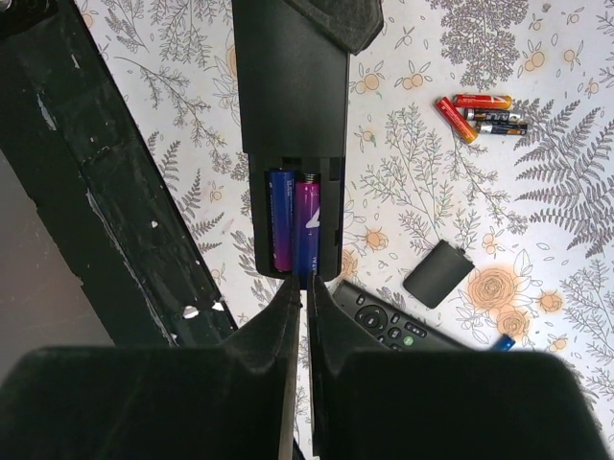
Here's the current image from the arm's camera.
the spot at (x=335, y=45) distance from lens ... 0.12 m.
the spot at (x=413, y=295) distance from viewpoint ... 0.34 m.
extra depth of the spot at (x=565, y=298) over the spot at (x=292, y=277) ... 0.20 m.
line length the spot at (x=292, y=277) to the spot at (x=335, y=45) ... 0.08 m.
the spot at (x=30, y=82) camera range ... 0.32 m.
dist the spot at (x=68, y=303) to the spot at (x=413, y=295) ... 0.33 m.
